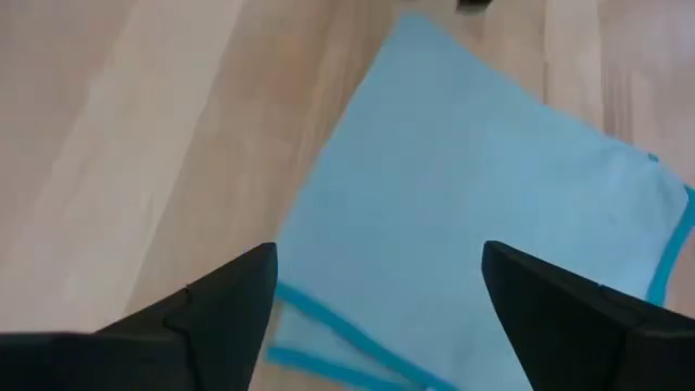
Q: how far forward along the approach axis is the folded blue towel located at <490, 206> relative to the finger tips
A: about 8.3 centimetres
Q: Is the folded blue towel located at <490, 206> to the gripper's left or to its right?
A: right
